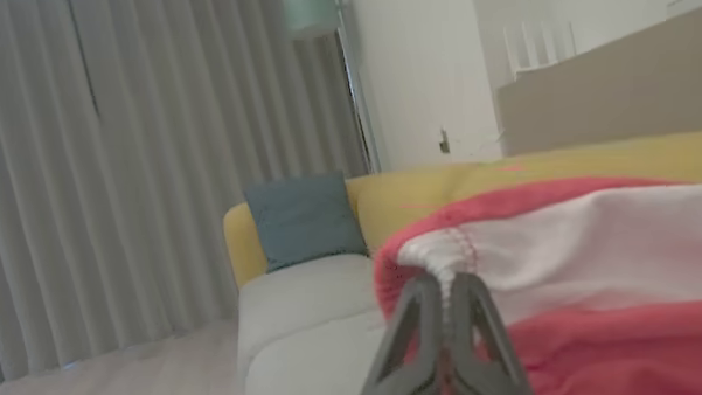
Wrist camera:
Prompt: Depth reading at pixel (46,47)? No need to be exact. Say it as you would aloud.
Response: Three hundred forty-two centimetres

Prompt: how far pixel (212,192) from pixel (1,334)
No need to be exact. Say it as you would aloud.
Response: One hundred thirty-five centimetres

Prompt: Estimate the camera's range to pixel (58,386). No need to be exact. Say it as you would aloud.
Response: Two hundred ninety-four centimetres

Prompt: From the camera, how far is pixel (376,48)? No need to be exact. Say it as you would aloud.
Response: Three hundred one centimetres

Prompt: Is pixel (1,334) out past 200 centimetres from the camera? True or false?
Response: True

